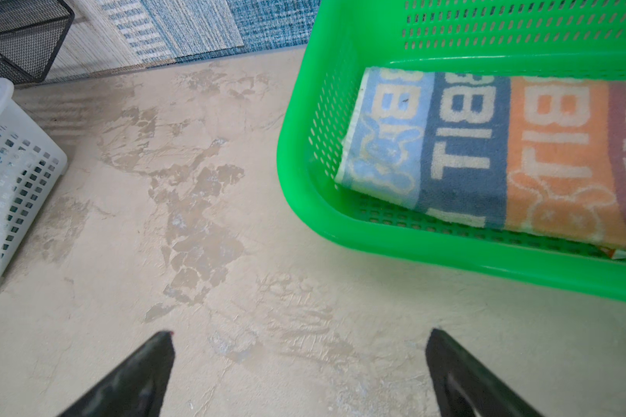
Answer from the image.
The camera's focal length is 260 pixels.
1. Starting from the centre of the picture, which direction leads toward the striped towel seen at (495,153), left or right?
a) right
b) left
a
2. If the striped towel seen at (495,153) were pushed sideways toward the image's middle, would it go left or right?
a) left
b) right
a
